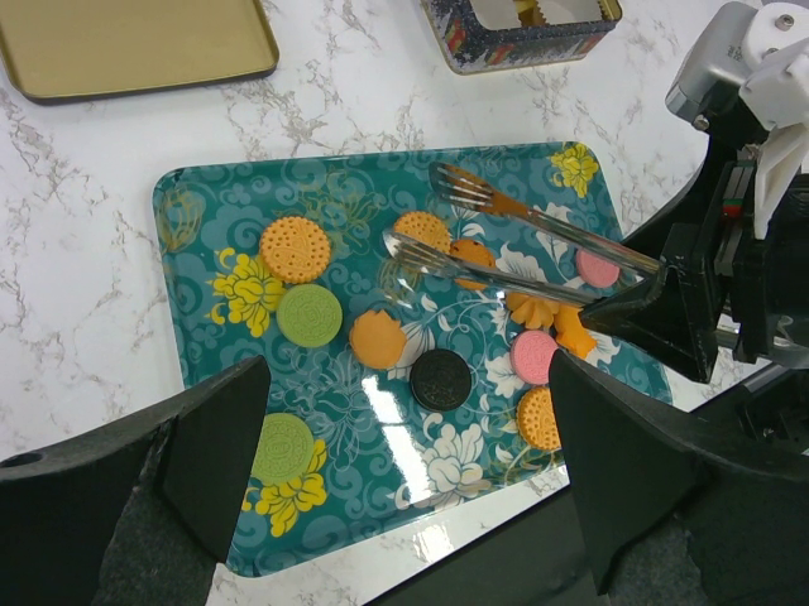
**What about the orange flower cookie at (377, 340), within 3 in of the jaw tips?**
Nope

